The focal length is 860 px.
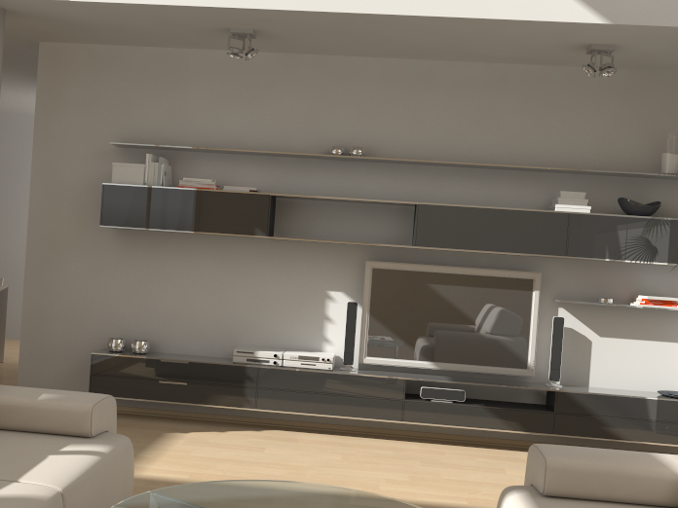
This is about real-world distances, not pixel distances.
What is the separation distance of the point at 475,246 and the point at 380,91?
1.32 m

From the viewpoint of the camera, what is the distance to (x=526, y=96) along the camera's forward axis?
20.3 ft

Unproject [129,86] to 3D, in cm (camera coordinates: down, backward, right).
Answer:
(-124, -631, -155)

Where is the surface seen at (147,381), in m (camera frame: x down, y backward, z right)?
(0.89, -5.99, -1.34)

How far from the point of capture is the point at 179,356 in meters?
6.14

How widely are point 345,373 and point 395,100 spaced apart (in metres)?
1.97

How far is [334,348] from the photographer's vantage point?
20.4 ft

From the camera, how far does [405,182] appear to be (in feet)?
20.4

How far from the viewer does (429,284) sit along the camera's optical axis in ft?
20.1

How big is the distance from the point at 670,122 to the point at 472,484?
2.96 metres

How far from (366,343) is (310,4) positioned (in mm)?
2363

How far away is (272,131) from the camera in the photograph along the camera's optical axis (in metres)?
6.26

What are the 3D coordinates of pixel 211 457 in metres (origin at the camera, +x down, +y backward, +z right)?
(1.22, -5.12, -0.76)

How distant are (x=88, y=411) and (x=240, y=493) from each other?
2.72ft

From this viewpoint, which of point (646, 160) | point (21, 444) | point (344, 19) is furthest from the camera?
point (646, 160)

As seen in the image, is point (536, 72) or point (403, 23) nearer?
point (403, 23)

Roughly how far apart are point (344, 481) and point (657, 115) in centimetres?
340

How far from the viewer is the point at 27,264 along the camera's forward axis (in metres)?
6.33

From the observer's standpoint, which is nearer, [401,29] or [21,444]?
[21,444]

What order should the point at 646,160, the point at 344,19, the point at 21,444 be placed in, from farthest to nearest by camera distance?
1. the point at 646,160
2. the point at 344,19
3. the point at 21,444

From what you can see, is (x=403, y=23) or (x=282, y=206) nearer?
(x=403, y=23)

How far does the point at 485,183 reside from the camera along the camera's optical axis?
620cm

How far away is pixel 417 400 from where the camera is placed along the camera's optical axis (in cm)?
592
